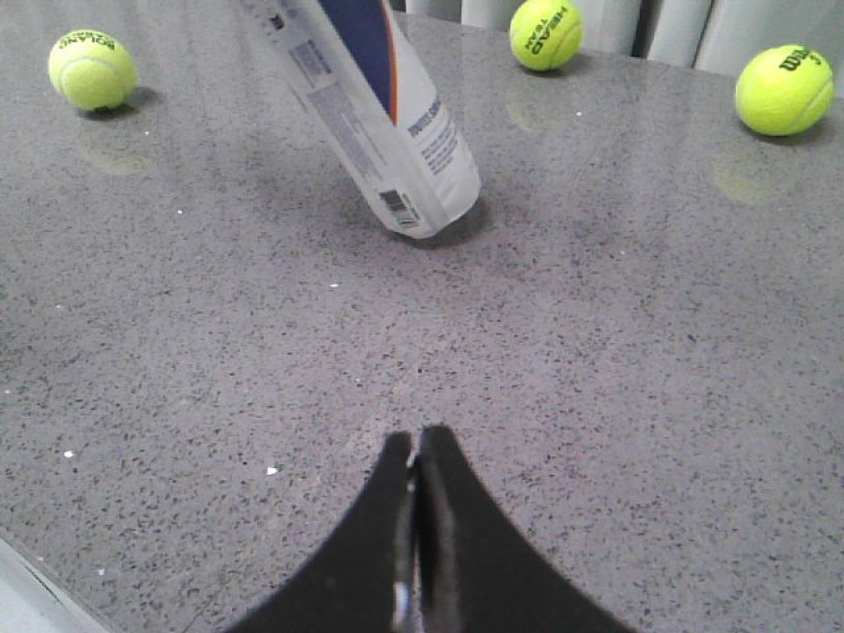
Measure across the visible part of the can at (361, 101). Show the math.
True span ≈ 7.0 cm
Opposite edges: (317, 130), (421, 63)
Span in pixels = √((421 - 317)² + (130 - 63)²) = 124 px
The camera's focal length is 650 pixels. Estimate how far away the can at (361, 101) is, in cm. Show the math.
Distance = focal length × true span / span in pixels = 650 × 7.0 / 124 = 36.7 cm
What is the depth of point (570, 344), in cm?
36.3
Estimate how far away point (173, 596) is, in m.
0.27
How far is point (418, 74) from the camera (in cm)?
36.1
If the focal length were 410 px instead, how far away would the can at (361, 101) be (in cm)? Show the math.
Distance = focal length × true span / span in pixels = 410 × 7.0 / 124 = 23.1 cm
